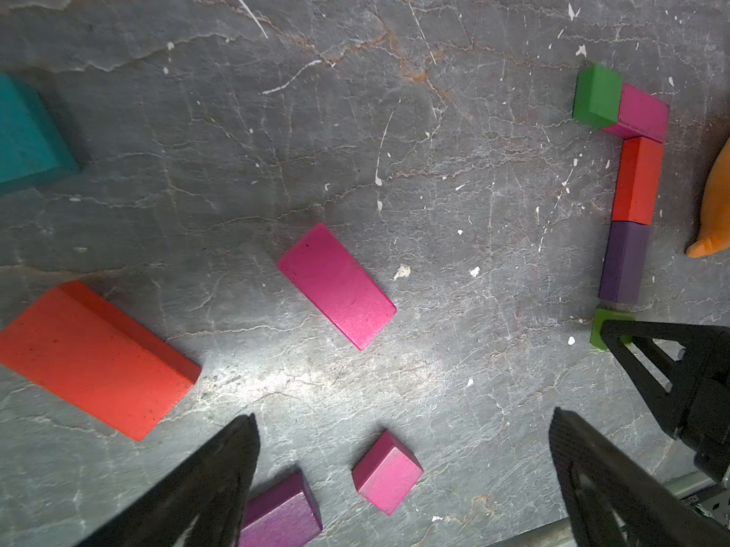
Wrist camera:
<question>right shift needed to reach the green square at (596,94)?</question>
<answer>Yes.</answer>
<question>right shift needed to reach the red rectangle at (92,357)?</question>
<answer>No.</answer>
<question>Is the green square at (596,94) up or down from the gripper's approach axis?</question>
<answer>Up.</answer>
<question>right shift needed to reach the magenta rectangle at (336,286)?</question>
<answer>No.</answer>
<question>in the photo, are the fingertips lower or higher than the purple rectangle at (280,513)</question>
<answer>Higher.</answer>
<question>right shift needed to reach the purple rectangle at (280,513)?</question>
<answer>No.</answer>
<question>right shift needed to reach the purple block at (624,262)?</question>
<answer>Yes.</answer>
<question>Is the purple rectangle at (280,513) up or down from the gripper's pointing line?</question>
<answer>Down.</answer>
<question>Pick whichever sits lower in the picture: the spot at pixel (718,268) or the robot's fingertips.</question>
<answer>The robot's fingertips.</answer>
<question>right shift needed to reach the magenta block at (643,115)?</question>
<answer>Yes.</answer>
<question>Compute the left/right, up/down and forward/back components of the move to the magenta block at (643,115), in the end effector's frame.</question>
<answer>Right 17.8 cm, up 7.6 cm and forward 18.7 cm.</answer>
